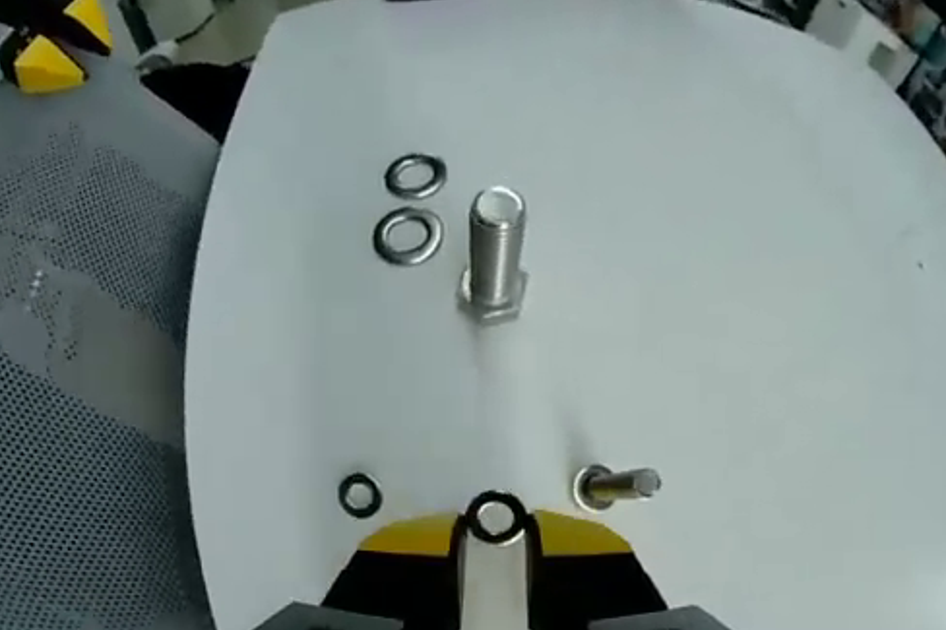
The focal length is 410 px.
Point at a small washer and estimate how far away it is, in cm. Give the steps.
Position in the image: (408, 216)
Endpoints: (373, 236), (441, 236)
Apparent size = 441 - 373 = 68 px
Physical size ~ 3.6 cm
Depth = focal length * physical size / apparent size = 410 * 3.6 / 68 = 21.7 cm
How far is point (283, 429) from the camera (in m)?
0.17
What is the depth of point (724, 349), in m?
0.19
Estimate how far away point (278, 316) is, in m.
0.19
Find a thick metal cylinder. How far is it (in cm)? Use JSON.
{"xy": [499, 212], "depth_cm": 13.3}
